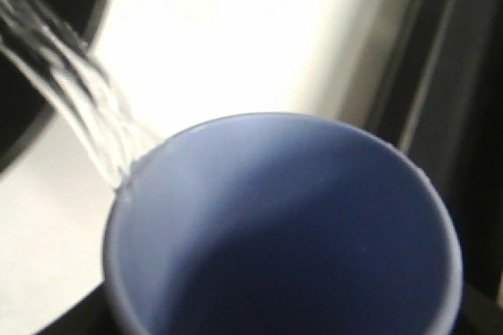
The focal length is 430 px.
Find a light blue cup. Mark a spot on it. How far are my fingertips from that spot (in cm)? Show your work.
Where the fingertips would meet: at (280, 284), depth ≈ 11.7 cm
Light blue cup: at (283, 247), depth ≈ 13.4 cm
Forward = object depth - fingertip depth = 13.4 - 11.7 = 1.7 cm
Right of the fingertips ≈ 0.1 cm
Down from the fingertips ≈ -0.7 cm
Straight-line distance = sqrt(forward^2 + right^2 + down^2) = sqrt(1.7^2 + 0.1^2 + (-0.7)^2) = 1.8 cm
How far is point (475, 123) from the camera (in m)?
0.377
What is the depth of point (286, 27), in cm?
42.6
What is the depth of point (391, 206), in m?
0.104
